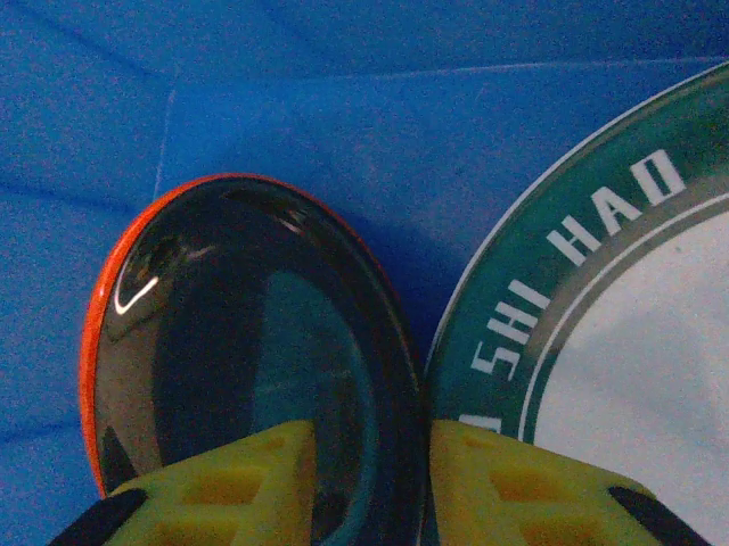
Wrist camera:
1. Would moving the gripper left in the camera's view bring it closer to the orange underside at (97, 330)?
yes
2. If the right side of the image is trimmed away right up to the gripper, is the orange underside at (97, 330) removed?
no
